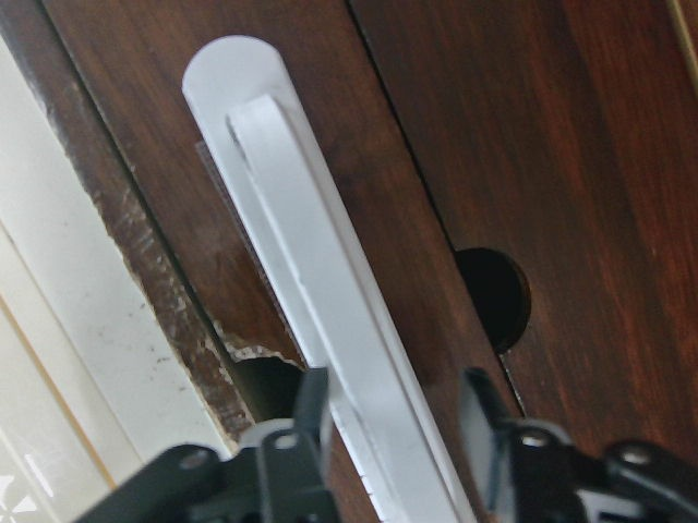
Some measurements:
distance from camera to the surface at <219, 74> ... 5.6 inches
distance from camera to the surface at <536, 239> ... 6.6 inches
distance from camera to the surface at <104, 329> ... 6.2 inches
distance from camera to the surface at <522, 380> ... 6.8 inches
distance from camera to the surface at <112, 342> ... 6.2 inches
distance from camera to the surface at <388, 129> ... 6.2 inches
